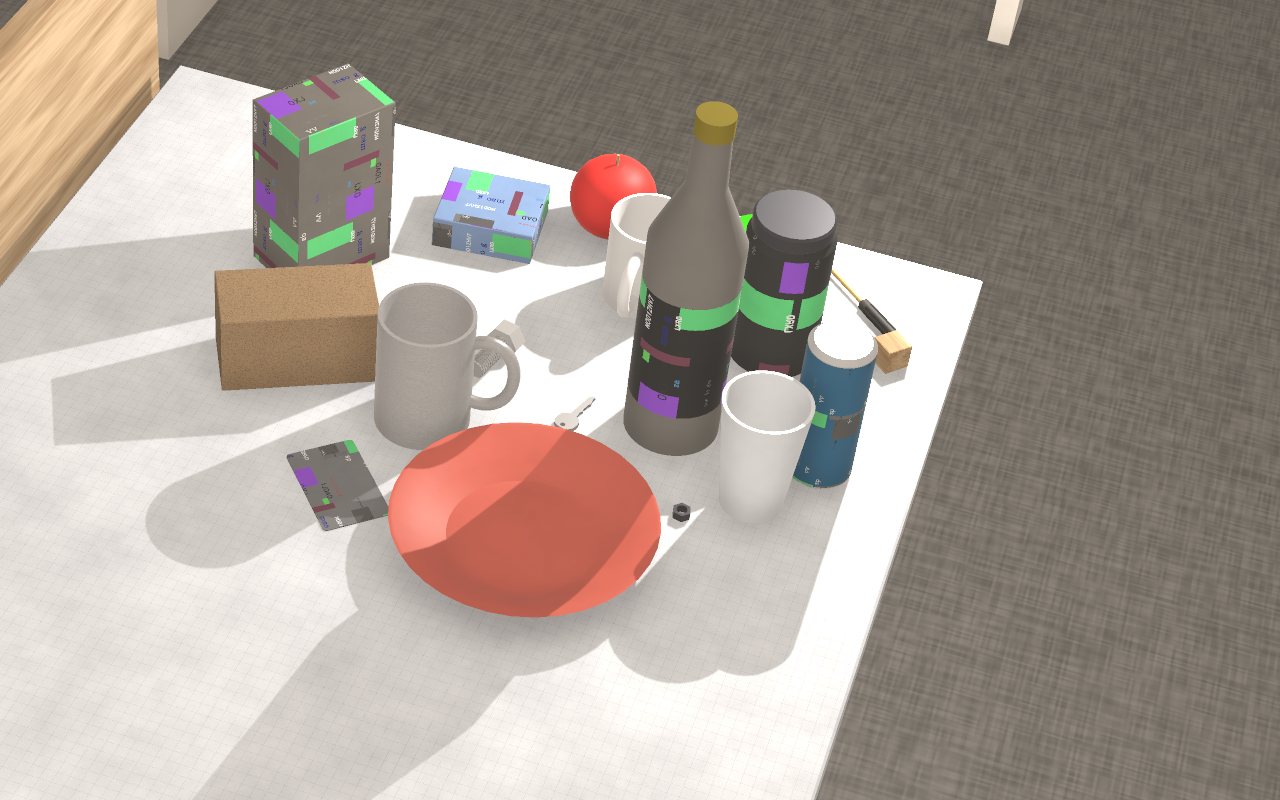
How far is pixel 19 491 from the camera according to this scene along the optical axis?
1832 millimetres

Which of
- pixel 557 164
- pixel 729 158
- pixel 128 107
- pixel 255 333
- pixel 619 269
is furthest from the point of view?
pixel 557 164

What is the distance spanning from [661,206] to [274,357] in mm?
351

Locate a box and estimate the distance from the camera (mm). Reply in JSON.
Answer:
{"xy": [296, 326], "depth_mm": 1904}

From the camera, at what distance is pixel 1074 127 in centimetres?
339.4

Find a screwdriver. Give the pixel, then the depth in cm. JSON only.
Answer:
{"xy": [868, 309], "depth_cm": 207.1}

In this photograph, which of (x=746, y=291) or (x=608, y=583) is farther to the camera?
(x=746, y=291)

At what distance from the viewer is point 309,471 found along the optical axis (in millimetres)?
1877

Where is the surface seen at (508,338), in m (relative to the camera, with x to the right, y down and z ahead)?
(-0.105, -0.049, 1.981)

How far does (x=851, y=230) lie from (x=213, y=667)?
1607 mm

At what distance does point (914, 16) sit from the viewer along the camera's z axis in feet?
11.674

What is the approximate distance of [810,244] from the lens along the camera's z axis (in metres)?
1.914

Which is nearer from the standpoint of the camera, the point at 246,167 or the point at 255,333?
the point at 255,333

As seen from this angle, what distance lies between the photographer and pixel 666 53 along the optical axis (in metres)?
3.426

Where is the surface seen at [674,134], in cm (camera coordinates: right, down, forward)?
(4.6, -35.3, 328.9)

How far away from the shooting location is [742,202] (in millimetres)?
3194

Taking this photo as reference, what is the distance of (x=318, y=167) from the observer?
1950 millimetres

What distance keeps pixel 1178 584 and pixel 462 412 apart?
3.760 ft

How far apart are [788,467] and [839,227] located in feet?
4.476
